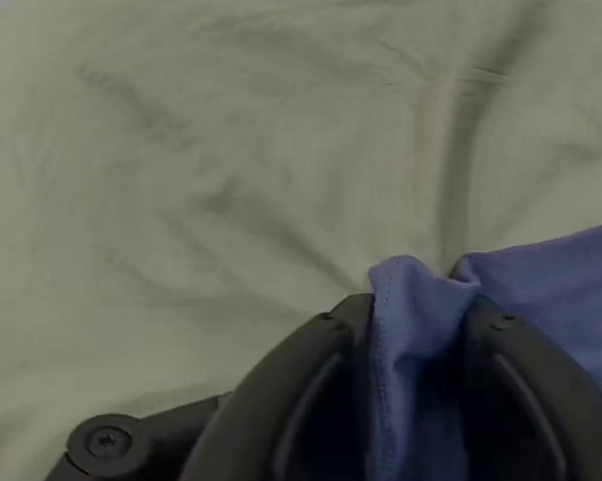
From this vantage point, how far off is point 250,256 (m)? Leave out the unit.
0.130
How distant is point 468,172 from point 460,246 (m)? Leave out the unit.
0.024
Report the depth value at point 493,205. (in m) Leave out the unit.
0.104
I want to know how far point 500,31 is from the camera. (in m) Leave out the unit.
0.117
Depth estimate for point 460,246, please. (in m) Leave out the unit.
0.107
